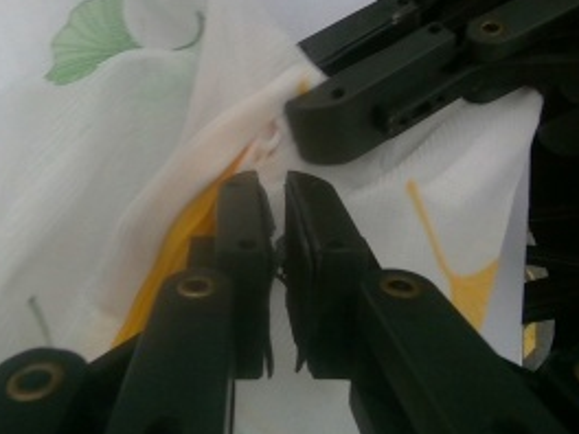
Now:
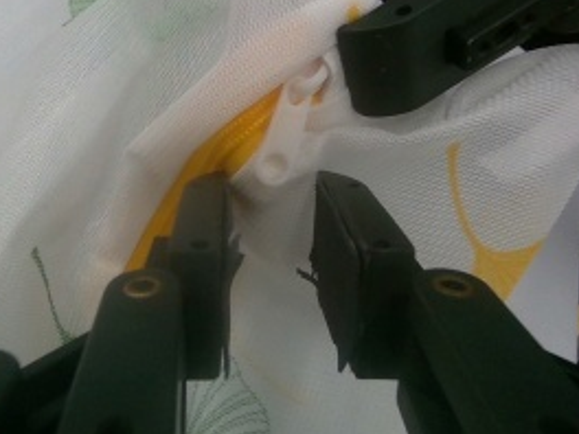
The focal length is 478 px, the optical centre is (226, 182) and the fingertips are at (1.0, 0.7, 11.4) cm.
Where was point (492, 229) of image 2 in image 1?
[453, 253]
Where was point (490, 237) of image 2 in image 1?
[455, 261]
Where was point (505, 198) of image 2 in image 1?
[458, 224]
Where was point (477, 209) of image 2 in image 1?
[433, 233]
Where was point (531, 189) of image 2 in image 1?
[474, 215]
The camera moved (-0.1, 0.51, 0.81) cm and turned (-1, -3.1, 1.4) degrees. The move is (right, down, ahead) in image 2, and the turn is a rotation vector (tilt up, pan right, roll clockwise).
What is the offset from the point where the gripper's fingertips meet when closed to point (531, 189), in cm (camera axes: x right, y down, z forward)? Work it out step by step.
Same point in image 1: (474, 215)
Lens distortion: small
Without the rotation = (474, 215) rotated by (1, 3.1, -1.4) degrees = (508, 201)
Parallax in x = 508 − 531 = -23 px
Pixels from centre = 508 − 226 = 282 px
Depth = (focal length × move right − pixels from centre × move ahead) ÷ parallax = (478 × (-0.1) − 282 × 0.81) ÷ (-23) = (-47.8 − 228.42) ÷ (-23) = -276.22 ÷ (-23) = 12.0 cm
Right of the camera = (x − centre x) × depth ÷ focal length = (531 − 226) × 12.0 ÷ 478 = 7.7 cm
Down from the camera = (y − centre y) × depth ÷ focal length = (189 − 182) × 12.0 ÷ 478 = 0.2 cm
Offset = (right, down, depth) − fingertips = (7.7, 0.2, 12.0) − (1.0, 0.7, 11.4) = (6.7, -0.5, 0.6) cm
Between the fingers? no
